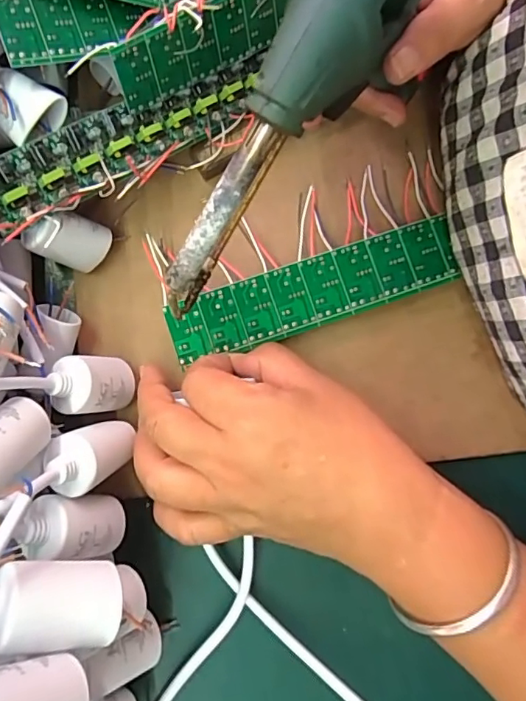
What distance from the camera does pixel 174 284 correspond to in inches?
8.85

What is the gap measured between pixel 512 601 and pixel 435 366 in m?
0.121

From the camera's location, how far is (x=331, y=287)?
296mm

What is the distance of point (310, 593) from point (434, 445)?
0.105m

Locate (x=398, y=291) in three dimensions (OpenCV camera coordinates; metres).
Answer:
(0.075, -0.038, 0.302)

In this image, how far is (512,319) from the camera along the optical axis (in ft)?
0.789

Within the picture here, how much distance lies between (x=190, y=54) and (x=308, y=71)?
10.4cm

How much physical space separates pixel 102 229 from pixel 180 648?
22.7 cm

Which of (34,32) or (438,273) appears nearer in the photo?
(34,32)

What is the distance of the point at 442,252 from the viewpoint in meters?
0.306

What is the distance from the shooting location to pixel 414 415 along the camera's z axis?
0.312 meters

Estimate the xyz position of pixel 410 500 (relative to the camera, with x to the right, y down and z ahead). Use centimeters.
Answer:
(5.8, 5.7, 23.3)

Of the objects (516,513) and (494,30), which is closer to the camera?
(494,30)

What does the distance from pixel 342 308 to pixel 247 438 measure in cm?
10.7

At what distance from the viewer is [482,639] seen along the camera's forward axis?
234 millimetres

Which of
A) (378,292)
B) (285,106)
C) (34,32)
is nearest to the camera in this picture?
(285,106)

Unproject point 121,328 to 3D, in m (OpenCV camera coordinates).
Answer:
(-0.085, -0.015, 0.294)

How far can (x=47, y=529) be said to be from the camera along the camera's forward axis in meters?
0.224

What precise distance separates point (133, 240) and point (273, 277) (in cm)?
8.9

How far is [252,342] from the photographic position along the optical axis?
292mm

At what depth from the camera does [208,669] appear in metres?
0.289

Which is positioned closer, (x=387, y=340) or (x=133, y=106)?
(x=133, y=106)

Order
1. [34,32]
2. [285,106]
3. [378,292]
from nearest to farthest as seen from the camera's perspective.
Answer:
[285,106] → [34,32] → [378,292]
